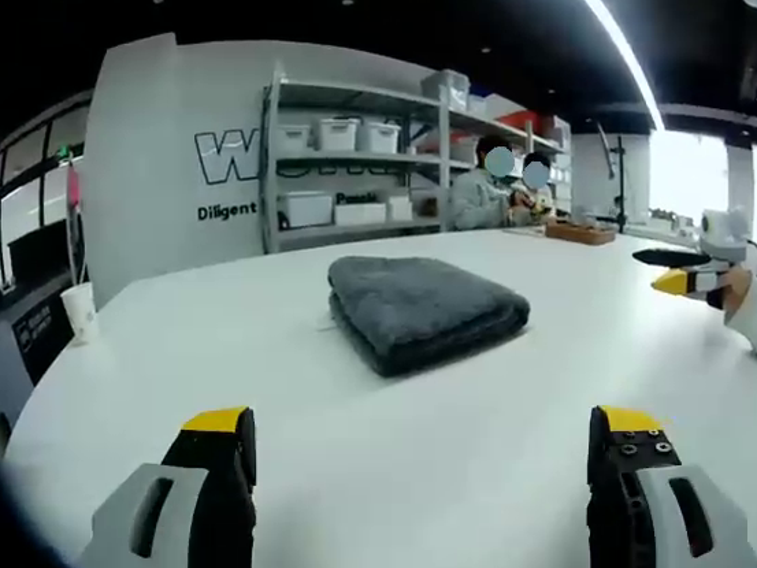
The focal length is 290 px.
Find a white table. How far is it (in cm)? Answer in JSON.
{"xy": [427, 502], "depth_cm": 12.0}
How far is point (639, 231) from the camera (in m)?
2.098
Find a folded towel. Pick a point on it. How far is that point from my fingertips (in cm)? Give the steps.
Where the fingertips would meet: at (413, 396), depth ≈ 12.4 cm
Folded towel: at (425, 310), depth ≈ 26.2 cm
Forward = object depth − fingertip depth = 26.2 − 12.4 = 13.8 cm
Right of the fingertips ≈ 0.8 cm
Down from the fingertips ≈ -2.8 cm
Straight-line distance = √(forward² + right² + down²) = √(13.8² + 0.8² + (-2.8)²) = 14.1 cm
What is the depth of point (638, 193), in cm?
421.9
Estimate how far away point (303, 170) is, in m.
2.314
